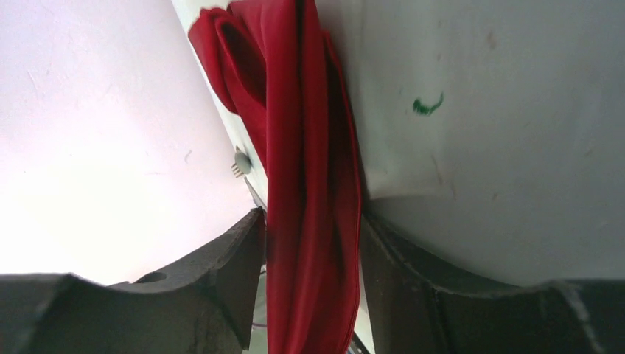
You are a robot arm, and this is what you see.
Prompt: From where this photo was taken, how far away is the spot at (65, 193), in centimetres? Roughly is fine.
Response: 75 cm

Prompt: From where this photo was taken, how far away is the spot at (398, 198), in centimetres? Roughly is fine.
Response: 11 cm

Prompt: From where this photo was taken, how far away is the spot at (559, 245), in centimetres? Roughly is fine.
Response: 6 cm

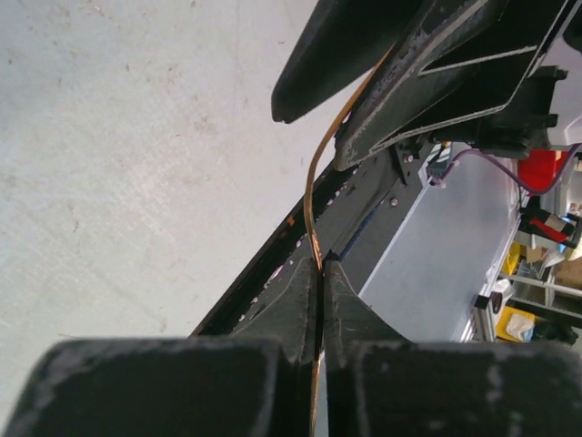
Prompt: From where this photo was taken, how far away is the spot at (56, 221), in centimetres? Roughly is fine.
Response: 21 cm

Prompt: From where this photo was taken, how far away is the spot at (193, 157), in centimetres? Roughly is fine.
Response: 27 cm

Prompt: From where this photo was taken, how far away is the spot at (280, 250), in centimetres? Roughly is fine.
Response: 34 cm

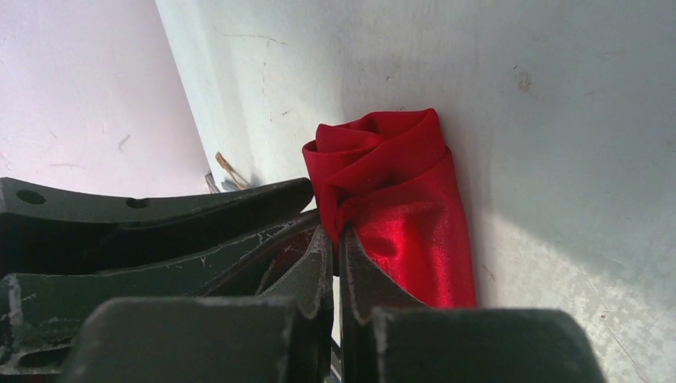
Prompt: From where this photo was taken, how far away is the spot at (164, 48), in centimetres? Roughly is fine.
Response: 58 cm

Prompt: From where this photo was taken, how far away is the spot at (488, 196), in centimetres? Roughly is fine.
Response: 13 cm

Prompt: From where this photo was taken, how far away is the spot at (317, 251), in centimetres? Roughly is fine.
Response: 11 cm

